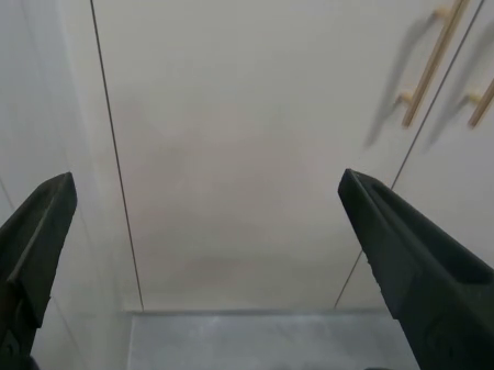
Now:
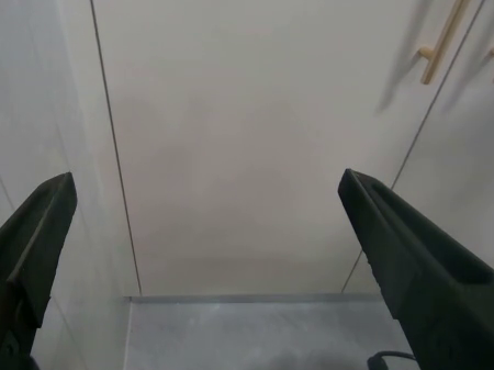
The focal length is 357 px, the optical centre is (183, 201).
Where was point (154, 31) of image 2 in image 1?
[157, 78]
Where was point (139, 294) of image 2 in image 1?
[141, 307]
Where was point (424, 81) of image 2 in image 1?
[405, 123]
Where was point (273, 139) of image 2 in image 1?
[268, 171]
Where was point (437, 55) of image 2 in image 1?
[417, 99]
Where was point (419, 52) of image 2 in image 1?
[400, 96]
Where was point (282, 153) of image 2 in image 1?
[276, 182]
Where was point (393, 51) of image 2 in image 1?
[377, 94]
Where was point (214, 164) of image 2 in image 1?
[213, 192]
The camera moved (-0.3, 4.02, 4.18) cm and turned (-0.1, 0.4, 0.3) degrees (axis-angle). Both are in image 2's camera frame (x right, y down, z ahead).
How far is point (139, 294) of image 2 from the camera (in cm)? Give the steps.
Match in image 1: (141, 307)
Lens distortion: small
Corrected for the turn = (141, 307) rotated by (0.1, -0.4, -0.3) degrees = (139, 307)
Parallax in y = 307 - 294 = 13 px
Pixels from centre = 307 - 201 = 106 px
Depth = (focal length * move down - pixels from centre * move ahead) / parallax = (357 * 4.02 - 106 * 4.18) / 13 = (1435.14 - 443.08) / 13 = 992.06 / 13 = 76.3 cm
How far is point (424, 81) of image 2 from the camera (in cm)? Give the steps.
Match in image 1: (405, 123)
Lens distortion: small
Corrected for the turn = (405, 123) rotated by (0.1, -0.4, -0.3) degrees = (401, 122)
Parallax in y = 122 - 81 = 41 px
Pixels from centre = 122 - 201 = -79 px
Depth = (focal length * move down - pixels from centre * move ahead) / parallax = (357 * 4.02 - (-79) * 4.18) / 41 = (1435.14 - (-330.22)) / 41 = 1765.36 / 41 = 43.1 cm
